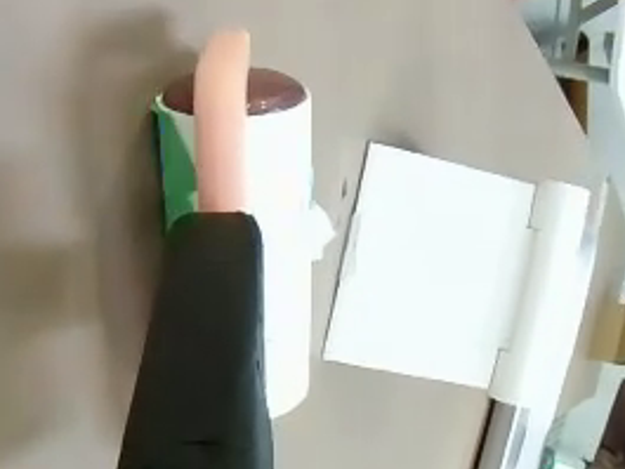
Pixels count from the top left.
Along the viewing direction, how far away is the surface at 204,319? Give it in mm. ~141 mm
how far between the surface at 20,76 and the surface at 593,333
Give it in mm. ~2530 mm
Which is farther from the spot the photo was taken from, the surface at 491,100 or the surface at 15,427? the surface at 491,100
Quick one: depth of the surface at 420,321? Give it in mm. ~398 mm
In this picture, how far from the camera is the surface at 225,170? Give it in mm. ~198 mm
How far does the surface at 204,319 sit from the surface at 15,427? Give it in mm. ~103 mm
